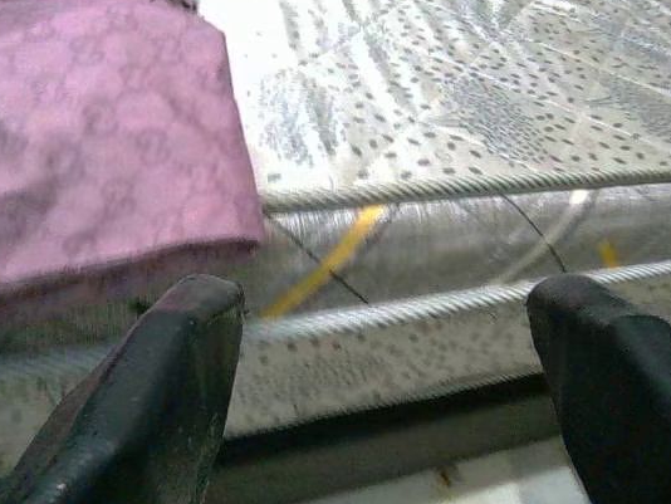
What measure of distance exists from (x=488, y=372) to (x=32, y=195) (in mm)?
315

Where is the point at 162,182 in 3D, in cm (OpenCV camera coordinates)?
(-7.0, -2.8, 21.0)

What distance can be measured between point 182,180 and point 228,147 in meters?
0.028

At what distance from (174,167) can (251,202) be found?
0.115ft

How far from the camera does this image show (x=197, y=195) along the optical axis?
8.32 inches

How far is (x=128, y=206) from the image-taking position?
0.204 meters

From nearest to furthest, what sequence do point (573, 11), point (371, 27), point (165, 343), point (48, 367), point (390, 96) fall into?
point (165, 343)
point (48, 367)
point (390, 96)
point (371, 27)
point (573, 11)

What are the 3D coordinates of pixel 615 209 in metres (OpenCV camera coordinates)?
(0.176, -0.027, 0.317)

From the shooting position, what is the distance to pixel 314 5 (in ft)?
1.422

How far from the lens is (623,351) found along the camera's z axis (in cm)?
6.7

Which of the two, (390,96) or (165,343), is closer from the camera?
(165,343)

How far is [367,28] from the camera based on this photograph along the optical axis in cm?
41.9

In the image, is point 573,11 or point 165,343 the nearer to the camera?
point 165,343

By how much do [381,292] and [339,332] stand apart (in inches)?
1.28

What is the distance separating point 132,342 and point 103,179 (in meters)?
0.158

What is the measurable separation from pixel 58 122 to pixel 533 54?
38.2 cm

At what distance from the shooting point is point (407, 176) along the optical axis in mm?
291

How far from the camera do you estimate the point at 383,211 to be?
10.71 inches

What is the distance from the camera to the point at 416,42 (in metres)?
0.415

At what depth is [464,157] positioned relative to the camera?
1.025 feet

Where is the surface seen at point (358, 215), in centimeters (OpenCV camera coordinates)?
(1.2, -1.9, 26.8)

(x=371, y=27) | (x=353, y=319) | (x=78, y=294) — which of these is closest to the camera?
(x=78, y=294)

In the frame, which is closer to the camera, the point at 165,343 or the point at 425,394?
the point at 165,343
